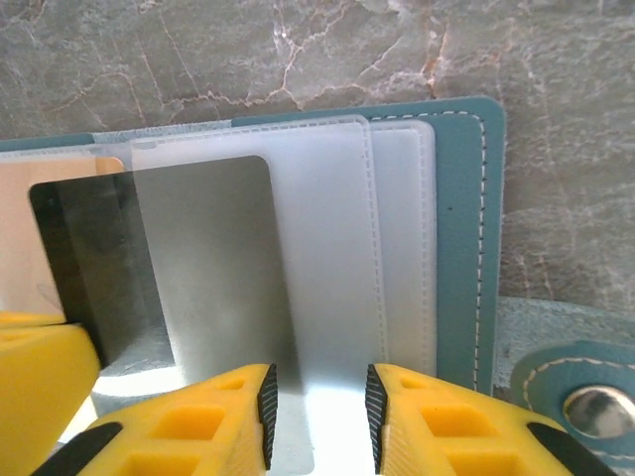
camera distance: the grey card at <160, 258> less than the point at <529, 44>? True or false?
False.
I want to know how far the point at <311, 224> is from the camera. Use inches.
Approx. 3.3 inches.
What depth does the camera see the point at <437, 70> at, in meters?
Approx. 0.078 meters.
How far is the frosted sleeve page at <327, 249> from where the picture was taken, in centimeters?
Approx. 8.3 centimeters.
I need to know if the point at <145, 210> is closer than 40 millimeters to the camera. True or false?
False.
